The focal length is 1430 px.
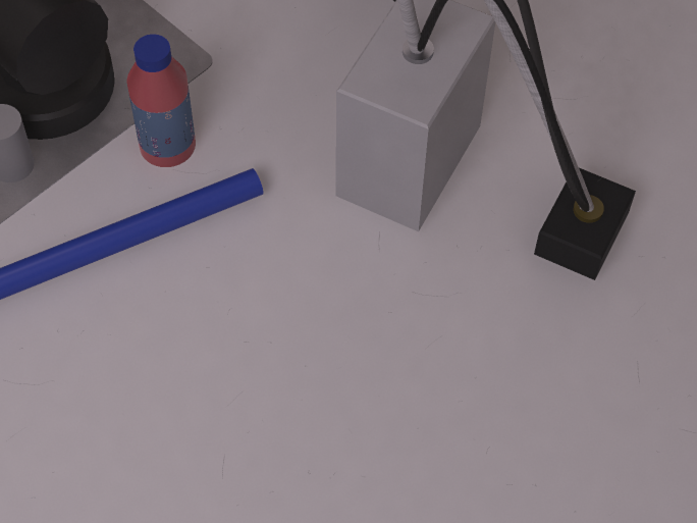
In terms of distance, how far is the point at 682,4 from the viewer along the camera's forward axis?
138.3 cm

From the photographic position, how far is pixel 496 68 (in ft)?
4.394

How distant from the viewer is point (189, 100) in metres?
1.231

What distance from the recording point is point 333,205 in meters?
1.257

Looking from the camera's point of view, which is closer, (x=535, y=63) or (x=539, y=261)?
(x=535, y=63)

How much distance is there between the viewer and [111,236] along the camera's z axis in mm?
1209

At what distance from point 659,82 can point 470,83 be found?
0.238 meters

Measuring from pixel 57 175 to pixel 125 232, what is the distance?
0.340 feet

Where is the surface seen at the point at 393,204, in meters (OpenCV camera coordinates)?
(0.039, -0.049, 1.226)

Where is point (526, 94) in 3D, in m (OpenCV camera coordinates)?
(0.164, -0.154, 1.324)

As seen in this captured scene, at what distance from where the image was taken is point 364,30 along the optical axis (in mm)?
1362

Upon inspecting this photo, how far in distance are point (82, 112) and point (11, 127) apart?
0.078 meters

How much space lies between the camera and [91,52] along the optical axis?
4.089 ft

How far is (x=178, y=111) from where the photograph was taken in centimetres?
121.9

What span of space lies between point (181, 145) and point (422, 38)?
258mm
